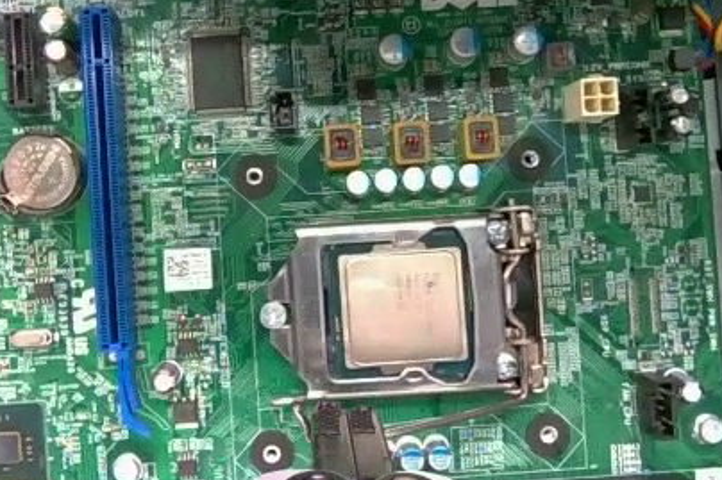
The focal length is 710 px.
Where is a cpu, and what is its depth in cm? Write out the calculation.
Position in the image: (402, 309)
Edge pixels: (342, 310), (465, 302)
Span in pixels = √((465 - 342)² + (310 - 302)²) = 123 px
Physical span ≈ 3.3 cm
Depth = focal length · physical span / span in pixels = 710 · 3.3 / 123 = 19.0 cm
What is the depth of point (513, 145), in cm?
19.4
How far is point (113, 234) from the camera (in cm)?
18.3
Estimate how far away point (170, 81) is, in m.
0.195
